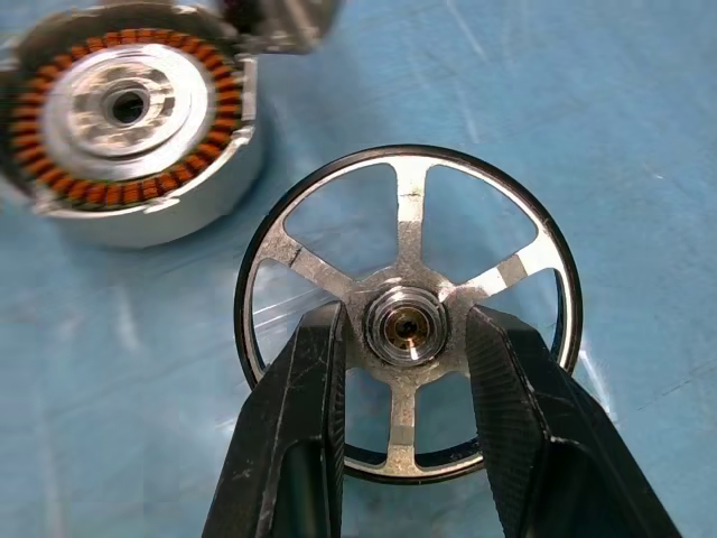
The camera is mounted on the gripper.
camera depth of the spoked rotor at (409, 240): 103 mm
the surface at (674, 495) depth: 135 mm
the surface at (122, 168) range from camera: 142 mm
the surface at (81, 211) camera range: 138 mm
the surface at (80, 467) depth (from camera): 138 mm
lens-to-surface at (472, 346) distance: 89 mm
the surface at (124, 432) depth: 142 mm
